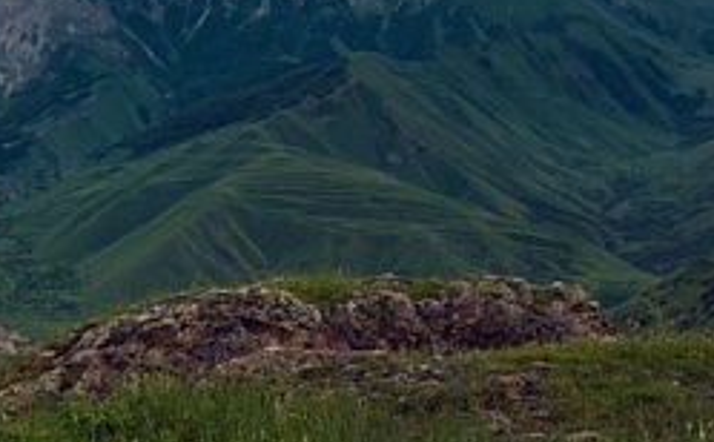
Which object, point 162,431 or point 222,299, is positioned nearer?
point 162,431

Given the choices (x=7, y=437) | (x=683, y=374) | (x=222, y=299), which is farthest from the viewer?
(x=222, y=299)

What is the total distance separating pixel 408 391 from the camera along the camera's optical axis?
714 inches

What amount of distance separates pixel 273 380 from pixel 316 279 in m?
7.34

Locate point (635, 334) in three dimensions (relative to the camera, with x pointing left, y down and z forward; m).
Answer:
(-5.09, 2.10, 22.51)

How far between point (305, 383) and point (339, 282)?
7156 millimetres

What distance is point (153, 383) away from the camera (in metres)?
17.0

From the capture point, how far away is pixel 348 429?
49.5 ft

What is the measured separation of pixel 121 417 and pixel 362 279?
442 inches

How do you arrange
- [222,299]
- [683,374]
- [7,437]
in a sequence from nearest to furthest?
[7,437] < [683,374] < [222,299]

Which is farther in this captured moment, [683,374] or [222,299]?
[222,299]

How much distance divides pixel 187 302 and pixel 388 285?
15.5 feet

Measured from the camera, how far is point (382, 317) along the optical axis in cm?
2452

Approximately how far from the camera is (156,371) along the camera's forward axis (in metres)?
19.6

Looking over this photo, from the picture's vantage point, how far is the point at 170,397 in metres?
16.0

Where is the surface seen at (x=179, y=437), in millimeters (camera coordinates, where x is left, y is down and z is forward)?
(2297, 2793, 15255)

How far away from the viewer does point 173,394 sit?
1612 centimetres

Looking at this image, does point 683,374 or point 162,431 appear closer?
point 162,431

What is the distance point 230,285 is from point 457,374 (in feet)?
22.7

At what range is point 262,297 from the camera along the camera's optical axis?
2370 cm

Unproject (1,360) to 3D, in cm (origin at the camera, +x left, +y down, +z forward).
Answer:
(763, 299, 2510)

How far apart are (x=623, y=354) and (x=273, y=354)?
5854 millimetres

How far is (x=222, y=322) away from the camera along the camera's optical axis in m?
22.7
